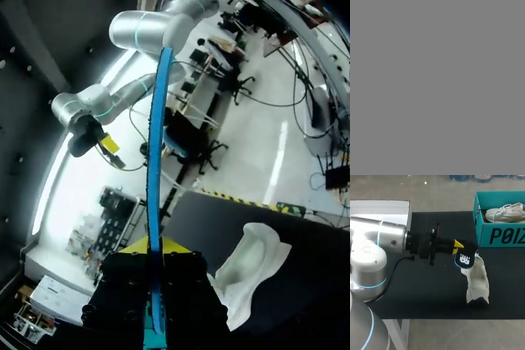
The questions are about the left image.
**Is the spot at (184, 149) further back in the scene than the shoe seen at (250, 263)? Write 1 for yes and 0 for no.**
1

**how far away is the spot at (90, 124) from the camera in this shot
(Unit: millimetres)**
About 311 mm.

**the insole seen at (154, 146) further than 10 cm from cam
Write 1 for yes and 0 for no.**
0

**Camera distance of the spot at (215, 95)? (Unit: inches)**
About 139.9 in.

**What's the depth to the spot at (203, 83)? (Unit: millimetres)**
About 3459 mm.

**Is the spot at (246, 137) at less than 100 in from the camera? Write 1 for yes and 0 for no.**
1

